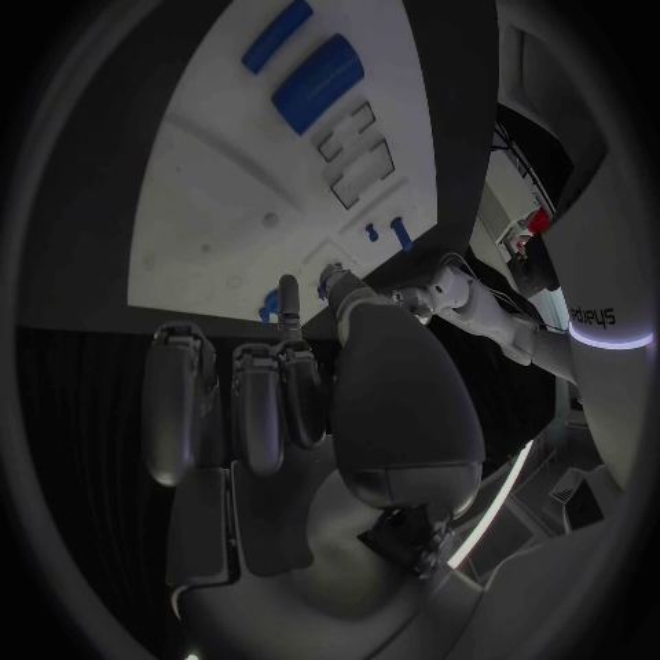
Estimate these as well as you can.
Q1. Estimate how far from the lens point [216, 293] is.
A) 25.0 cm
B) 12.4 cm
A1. A) 25.0 cm

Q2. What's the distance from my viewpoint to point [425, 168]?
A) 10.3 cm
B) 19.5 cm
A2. B) 19.5 cm

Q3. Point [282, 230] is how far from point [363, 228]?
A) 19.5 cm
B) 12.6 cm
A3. B) 12.6 cm

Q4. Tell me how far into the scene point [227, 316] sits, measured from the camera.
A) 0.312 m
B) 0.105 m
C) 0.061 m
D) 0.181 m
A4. A) 0.312 m

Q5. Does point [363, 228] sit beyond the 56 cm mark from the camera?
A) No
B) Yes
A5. A) No

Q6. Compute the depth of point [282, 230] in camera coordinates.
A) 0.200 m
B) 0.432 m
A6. A) 0.200 m

